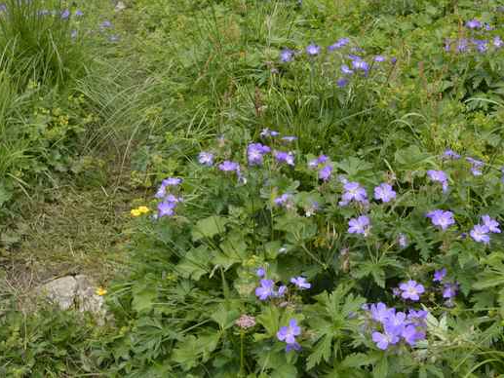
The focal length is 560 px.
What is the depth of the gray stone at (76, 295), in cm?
286.2
